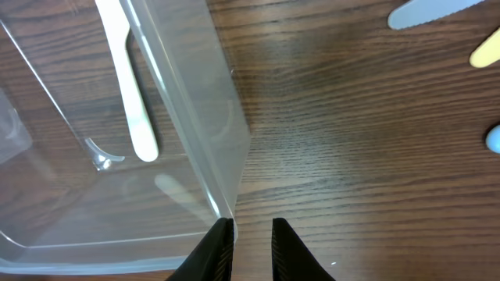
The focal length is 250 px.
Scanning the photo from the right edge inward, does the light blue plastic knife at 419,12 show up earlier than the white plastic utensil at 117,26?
yes
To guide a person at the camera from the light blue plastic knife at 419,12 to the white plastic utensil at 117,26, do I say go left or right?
left
